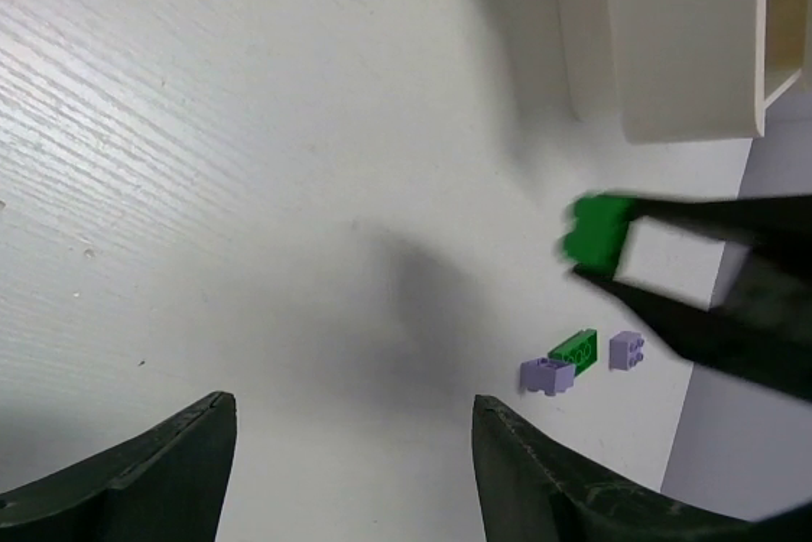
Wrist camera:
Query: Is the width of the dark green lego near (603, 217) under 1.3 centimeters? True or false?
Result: False
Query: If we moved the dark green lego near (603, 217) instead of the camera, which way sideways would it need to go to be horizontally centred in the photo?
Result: Left
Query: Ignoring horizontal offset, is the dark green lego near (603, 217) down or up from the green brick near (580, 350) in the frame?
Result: Up
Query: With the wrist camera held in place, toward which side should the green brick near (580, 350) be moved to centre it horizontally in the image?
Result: Left
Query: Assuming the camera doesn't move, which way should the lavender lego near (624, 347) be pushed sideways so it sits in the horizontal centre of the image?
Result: Left
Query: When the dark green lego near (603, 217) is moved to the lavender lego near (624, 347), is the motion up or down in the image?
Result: Down
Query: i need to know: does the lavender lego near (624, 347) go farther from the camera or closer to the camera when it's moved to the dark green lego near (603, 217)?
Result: Closer
